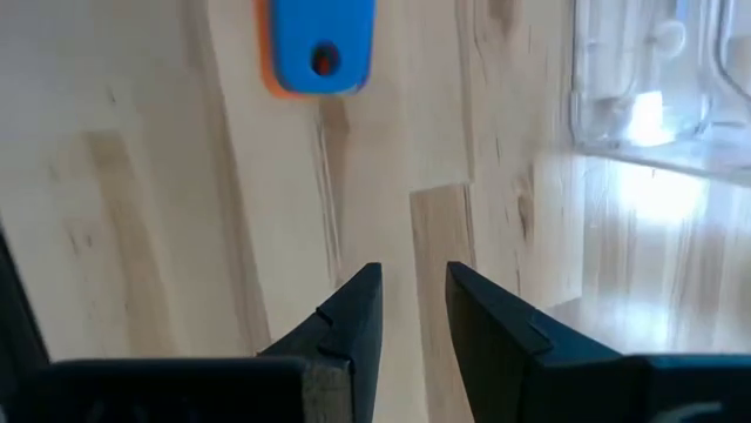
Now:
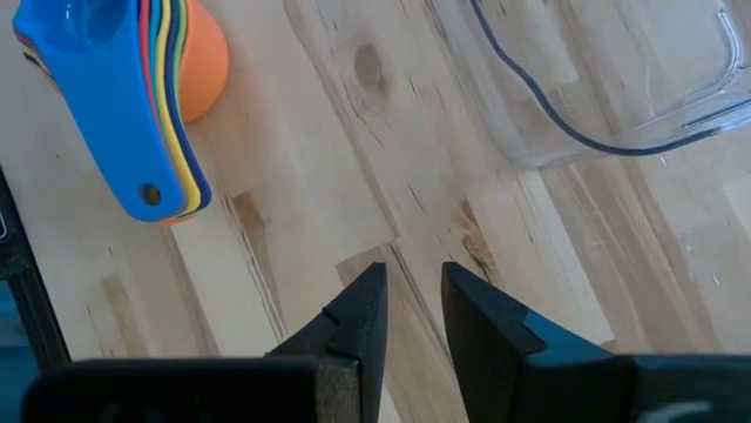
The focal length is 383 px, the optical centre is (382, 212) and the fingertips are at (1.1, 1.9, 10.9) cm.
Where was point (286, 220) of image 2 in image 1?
[373, 132]
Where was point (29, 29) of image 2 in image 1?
out of view
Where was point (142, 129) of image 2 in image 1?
out of view
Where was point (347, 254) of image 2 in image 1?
[424, 185]
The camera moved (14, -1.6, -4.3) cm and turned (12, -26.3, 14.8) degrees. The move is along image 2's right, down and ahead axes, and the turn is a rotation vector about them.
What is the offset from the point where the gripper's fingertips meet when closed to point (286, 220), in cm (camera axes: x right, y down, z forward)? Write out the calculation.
In image 1: (373, 132)
Lens distortion: small
Corrected for the turn = (373, 132) rotated by (-12, 26.3, -14.8) degrees = (545, 192)
Shift in x = 545 - 286 = 259 px
Pixels from centre = 545 - 382 = 163 px
Depth = (focal length · move right - pixels from centre · move ahead) / shift = (383 · 14 - 163 · (-4.3)) / 259 = (5362 - (-700.9)) / 259 = 6062.9 / 259 = 23.4 cm
Right of the camera = (x - centre x) · depth / focal length = (286 - 382) · 23.4 / 383 = -5.9 cm
Down from the camera = (y - centre y) · depth / focal length = (220 - 212) · 23.4 / 383 = 0.5 cm
From the fingertips = (right, down, depth) - fingertips = (-5.9, 0.5, 23.4) - (1.1, 1.9, 10.9) = (-7.0, -1.4, 12.5) cm
If I closed now, would that point be between the fingertips? no
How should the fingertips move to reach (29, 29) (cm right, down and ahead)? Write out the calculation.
In image 1: out of view, so can't triangulate
Depth ≈ 17.4 cm
Right of the camera ≈ -16.2 cm
Down from the camera ≈ -8.4 cm
From the fingertips = (right, down, depth) - fingertips = (-16.2, -8.4, 17.4) - (1.1, 1.9, 10.9) = (-17.3, -10.3, 6.5) cm
If I closed now, would that point be between the fingertips? no
